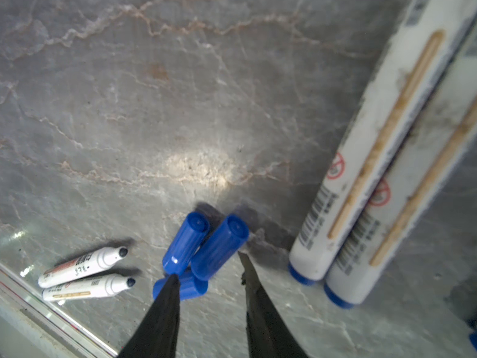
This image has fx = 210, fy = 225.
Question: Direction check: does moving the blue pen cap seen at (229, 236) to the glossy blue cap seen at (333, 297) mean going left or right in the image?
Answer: Right

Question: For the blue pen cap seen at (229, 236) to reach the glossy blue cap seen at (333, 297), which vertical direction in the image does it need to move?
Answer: Down

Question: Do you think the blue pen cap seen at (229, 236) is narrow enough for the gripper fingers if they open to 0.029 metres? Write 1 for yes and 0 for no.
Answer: 1

